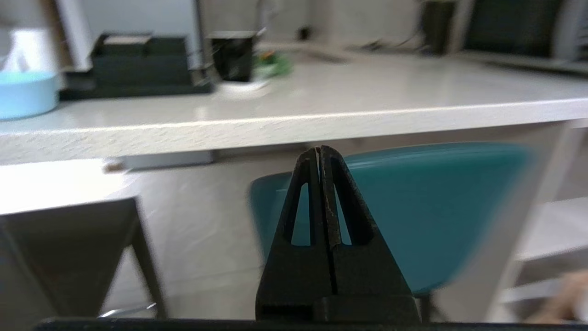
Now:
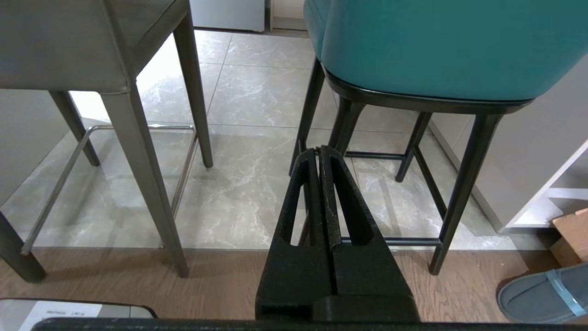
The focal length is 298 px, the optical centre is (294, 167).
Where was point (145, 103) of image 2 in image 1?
hidden
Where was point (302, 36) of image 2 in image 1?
[247, 161]
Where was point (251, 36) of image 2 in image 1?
[200, 169]
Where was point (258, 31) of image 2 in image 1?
[206, 162]
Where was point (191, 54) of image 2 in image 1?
[145, 248]
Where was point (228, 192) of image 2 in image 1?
out of view
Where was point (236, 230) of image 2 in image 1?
out of view
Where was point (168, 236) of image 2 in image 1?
out of view
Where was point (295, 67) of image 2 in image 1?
[247, 196]
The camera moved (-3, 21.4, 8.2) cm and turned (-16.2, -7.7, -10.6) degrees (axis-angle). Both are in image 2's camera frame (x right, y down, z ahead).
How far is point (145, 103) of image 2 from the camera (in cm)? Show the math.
In image 1: hidden, so can't triangulate
Estimated depth ≈ 136.3 cm
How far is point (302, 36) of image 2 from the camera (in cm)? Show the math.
In image 1: (247, 161)
Lens distortion: small
Corrected for the turn = (247, 161) rotated by (16.2, 7.7, 10.6) degrees = (296, 70)
Disparity in y = 70 - 36 = 34 px
Pixels from centre = 70 - 167 = -97 px
Depth = (focal length × move down - pixels from centre × move ahead) / disparity = (298 × 21.4 - (-97) × 8.2) / 34 = (6377.2 - (-795.4)) / 34 = 7172.6 / 34 = 211.0 cm
